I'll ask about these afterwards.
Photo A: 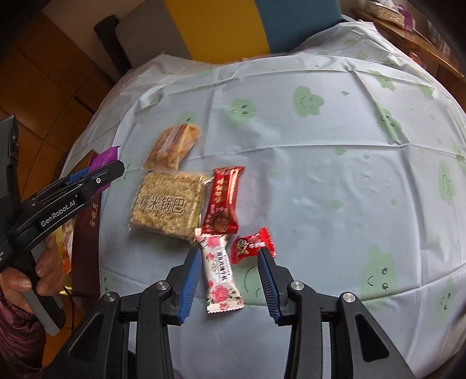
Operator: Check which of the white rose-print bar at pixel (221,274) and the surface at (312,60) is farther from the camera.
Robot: The surface at (312,60) is more distant.
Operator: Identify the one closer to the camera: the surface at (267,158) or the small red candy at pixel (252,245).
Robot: The closer one is the small red candy at pixel (252,245).
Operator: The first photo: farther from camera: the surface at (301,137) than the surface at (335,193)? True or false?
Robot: True.
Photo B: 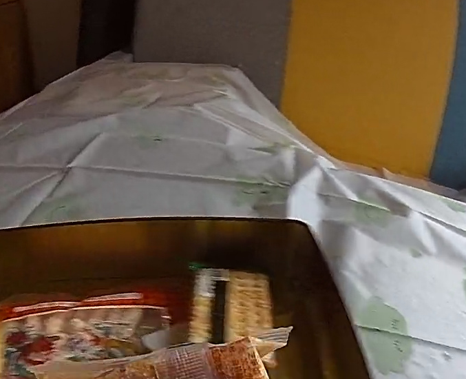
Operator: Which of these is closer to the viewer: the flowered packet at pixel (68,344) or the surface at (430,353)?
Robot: The flowered packet at pixel (68,344) is nearer the lens.
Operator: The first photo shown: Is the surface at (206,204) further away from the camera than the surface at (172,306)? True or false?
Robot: True.
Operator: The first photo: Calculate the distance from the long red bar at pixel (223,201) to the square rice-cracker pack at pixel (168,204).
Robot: It's about 6.4 centimeters.
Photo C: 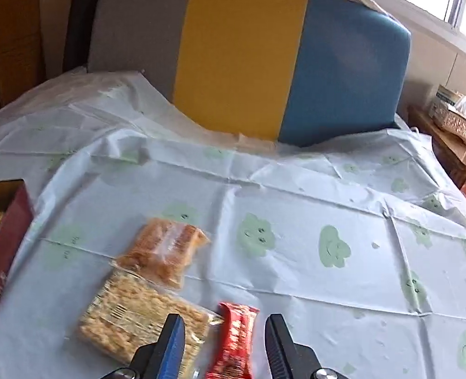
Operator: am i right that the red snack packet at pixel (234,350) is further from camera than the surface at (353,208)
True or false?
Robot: False.
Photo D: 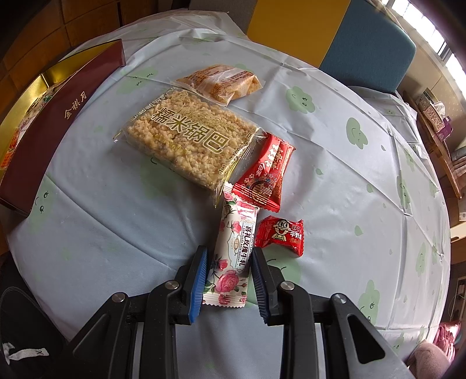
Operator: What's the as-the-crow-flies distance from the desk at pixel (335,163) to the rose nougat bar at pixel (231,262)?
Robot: That's roughly 15.5 centimeters.
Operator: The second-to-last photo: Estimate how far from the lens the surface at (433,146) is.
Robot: The surface at (433,146) sits about 81.7 centimeters away.
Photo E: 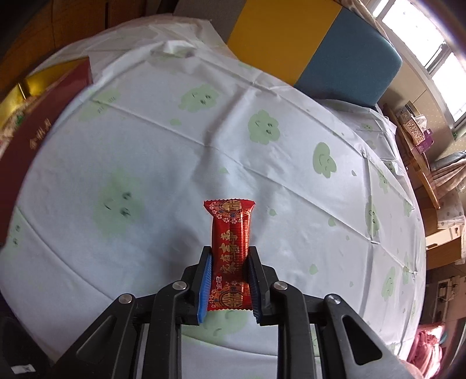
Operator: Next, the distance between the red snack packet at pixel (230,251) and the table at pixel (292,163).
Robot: Straight line: 14.3 centimeters.
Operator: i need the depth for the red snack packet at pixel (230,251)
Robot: About 11.1 centimeters from the camera.
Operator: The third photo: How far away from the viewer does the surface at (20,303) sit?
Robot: Maybe 20.2 centimeters.
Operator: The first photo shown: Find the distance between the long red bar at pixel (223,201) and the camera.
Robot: The camera is 17.5 centimeters from the long red bar at pixel (223,201).
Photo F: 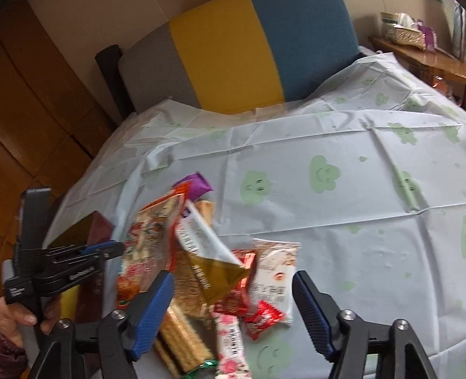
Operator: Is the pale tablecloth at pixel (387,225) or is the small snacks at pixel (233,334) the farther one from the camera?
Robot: The pale tablecloth is further.
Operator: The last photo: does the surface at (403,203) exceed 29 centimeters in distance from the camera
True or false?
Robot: False.
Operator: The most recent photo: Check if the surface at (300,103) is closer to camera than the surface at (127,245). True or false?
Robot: False.
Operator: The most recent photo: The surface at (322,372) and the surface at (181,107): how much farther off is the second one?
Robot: My estimate is 71.7 centimeters.
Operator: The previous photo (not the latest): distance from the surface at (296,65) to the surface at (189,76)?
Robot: 65.5 centimeters or so.
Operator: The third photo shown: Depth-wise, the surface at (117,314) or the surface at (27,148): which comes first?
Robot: The surface at (117,314) is nearer the lens.
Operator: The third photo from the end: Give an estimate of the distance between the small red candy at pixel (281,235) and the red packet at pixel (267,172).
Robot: Best guess: 4.8 centimeters.
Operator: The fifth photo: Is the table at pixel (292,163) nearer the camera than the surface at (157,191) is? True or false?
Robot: False.
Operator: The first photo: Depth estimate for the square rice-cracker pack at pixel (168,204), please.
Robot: I'd say 19.1 centimeters.
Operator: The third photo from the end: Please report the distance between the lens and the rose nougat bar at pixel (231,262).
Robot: Close to 10.8 centimeters.
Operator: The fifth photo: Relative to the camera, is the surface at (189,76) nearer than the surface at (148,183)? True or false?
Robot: False.
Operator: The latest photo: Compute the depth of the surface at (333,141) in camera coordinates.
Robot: The surface at (333,141) sits about 29.7 centimeters away.
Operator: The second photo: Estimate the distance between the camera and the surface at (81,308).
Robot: It's about 25.8 centimeters away.
